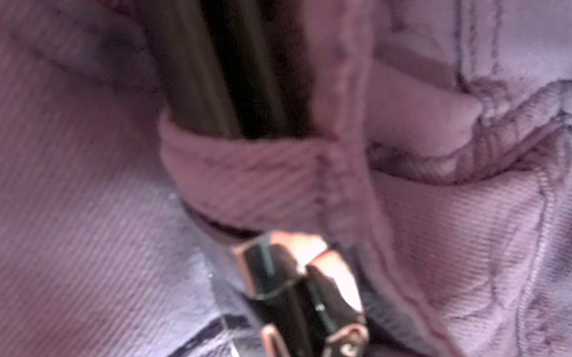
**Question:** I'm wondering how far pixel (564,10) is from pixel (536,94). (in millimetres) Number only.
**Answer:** 20

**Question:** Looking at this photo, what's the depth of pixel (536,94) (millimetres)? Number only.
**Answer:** 125

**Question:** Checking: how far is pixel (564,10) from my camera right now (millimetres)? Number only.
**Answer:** 116

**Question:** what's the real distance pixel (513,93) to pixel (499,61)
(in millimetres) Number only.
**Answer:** 10

